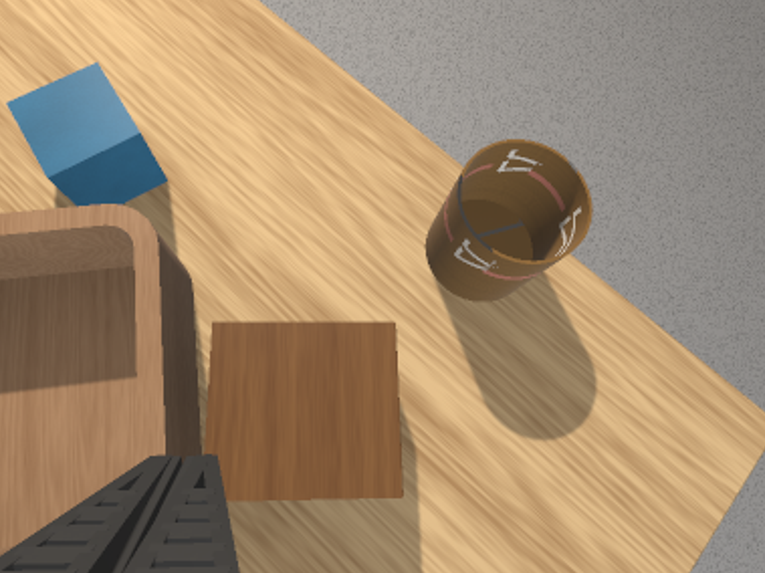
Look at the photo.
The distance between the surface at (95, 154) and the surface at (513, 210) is 194 mm.
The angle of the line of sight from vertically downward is 18°.
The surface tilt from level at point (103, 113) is 0°.
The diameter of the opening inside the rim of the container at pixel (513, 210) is 51 mm.
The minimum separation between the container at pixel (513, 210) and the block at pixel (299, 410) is 42 mm.
